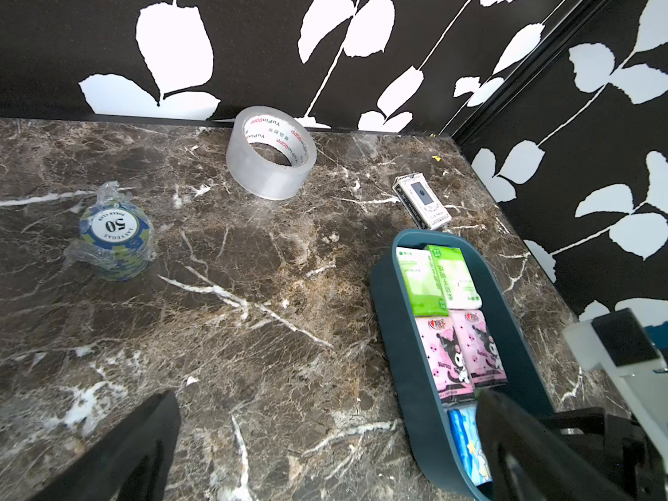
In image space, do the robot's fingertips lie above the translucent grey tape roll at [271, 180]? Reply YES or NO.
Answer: NO
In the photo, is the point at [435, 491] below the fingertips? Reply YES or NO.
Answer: YES
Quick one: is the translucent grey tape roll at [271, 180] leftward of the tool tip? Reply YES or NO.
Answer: YES
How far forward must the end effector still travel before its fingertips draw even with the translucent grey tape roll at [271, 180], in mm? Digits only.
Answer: 261
